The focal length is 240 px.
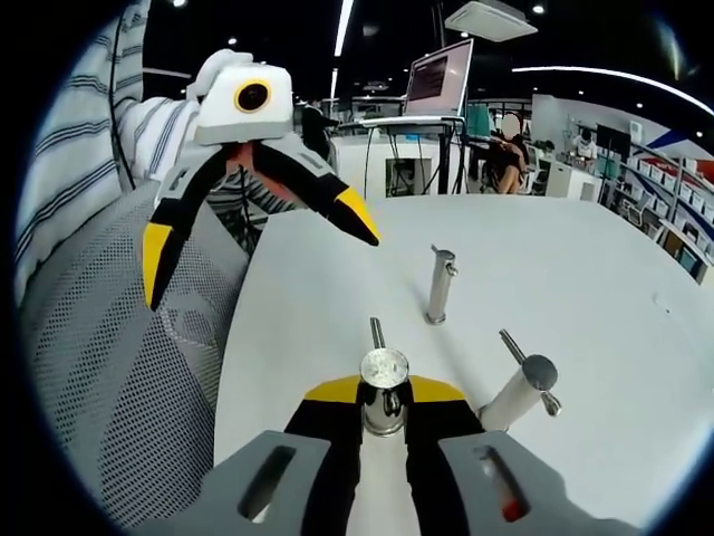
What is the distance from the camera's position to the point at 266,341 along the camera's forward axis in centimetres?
18.0

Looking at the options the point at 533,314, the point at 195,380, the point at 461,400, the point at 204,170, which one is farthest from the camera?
the point at 533,314

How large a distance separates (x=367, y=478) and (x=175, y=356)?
6.90 inches

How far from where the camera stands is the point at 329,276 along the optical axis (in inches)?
9.90

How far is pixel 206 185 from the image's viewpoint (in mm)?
132

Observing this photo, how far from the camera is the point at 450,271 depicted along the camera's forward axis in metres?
0.155

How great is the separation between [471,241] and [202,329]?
1.117 feet

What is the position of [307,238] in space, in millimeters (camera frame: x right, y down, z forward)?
(-92, -51, 327)

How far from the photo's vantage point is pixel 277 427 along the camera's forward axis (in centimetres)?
12.0

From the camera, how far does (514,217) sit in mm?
390

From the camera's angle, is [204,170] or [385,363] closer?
[385,363]

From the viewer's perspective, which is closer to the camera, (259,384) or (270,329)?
(259,384)

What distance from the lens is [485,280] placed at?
235 millimetres

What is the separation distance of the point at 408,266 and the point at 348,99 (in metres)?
5.357

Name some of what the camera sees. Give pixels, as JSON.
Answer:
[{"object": "mesh chair", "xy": [144, 367]}]

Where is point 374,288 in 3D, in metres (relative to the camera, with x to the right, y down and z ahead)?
(0.002, 0.014, 0.232)

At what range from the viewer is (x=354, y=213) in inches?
6.69

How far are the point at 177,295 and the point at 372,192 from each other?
1.971 meters
